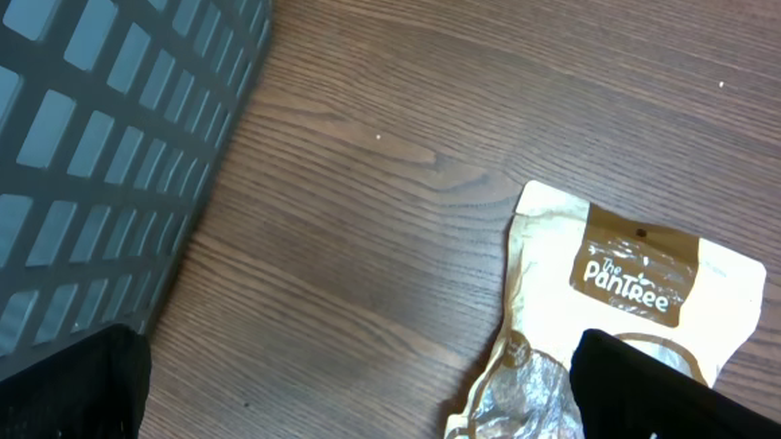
How far is the grey lattice basket at (90, 50) from the end effector fingertips? Answer in cm. Format: JSON
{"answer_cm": 13.7}
The snack bag at (626, 278) — left of the gripper or not? Format: JSON
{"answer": false}
Find the distance between the snack bag at (626, 278) and the camera. Answer in cm. Format: JSON
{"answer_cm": 27.3}
